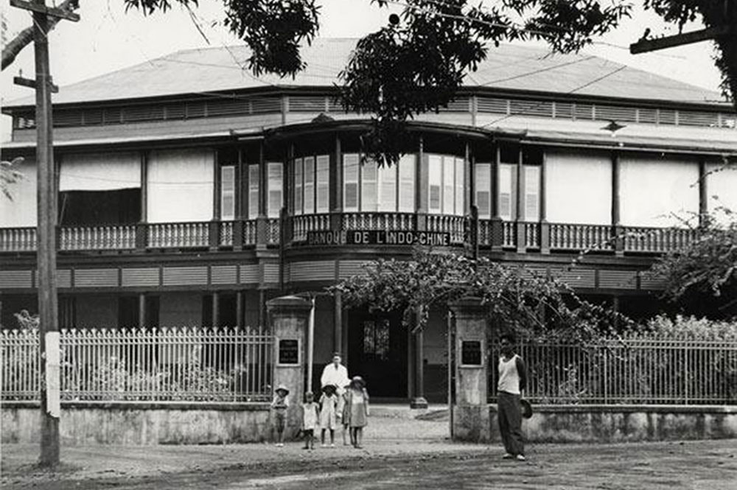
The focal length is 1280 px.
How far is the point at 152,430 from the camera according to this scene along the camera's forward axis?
61.7ft

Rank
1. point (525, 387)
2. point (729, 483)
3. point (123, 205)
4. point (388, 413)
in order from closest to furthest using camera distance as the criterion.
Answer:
point (729, 483) → point (525, 387) → point (388, 413) → point (123, 205)

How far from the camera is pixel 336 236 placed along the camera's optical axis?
88.6ft

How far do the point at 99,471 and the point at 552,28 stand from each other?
7.77 meters

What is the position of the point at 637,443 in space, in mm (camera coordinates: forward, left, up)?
(18938, -3975, -2925)

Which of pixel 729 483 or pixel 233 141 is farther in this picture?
pixel 233 141

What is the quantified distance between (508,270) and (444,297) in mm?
1118

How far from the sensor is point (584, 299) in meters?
29.6

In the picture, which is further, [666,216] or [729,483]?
[666,216]

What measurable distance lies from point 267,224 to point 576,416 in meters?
11.4

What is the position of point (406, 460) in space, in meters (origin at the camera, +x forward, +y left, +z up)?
(16.20, -0.48, -2.72)

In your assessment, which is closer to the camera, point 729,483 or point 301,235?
point 729,483

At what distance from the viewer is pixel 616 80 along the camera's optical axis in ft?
108

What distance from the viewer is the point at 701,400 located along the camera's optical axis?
19516 millimetres

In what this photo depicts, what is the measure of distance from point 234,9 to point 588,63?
82.7 ft

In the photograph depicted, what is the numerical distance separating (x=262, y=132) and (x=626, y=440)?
12186 millimetres

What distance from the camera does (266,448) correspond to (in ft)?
58.9

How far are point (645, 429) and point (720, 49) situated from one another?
10.8m

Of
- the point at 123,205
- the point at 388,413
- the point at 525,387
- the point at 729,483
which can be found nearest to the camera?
the point at 729,483

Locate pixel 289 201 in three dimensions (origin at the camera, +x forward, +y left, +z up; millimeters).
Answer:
(28391, 1753, 962)

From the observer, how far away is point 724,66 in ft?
31.9

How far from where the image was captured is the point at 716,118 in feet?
104

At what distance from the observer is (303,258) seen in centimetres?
2747
